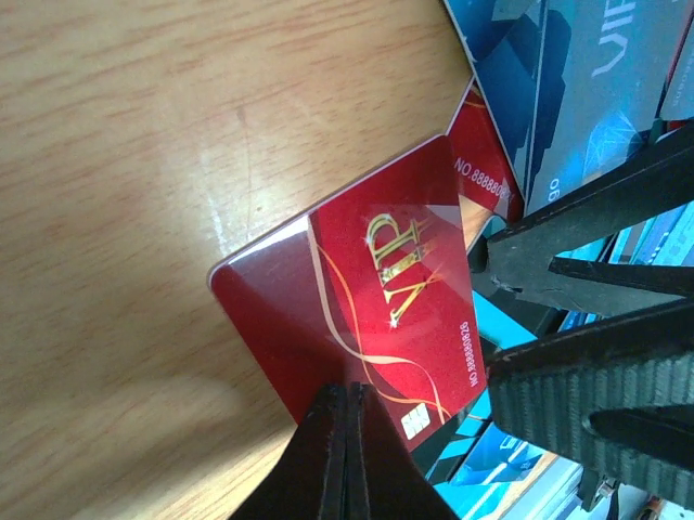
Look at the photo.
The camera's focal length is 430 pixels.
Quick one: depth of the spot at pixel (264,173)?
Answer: 6.5 centimeters
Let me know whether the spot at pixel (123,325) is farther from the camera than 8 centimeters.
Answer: no
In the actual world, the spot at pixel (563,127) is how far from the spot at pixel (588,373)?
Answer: 6.5 centimeters
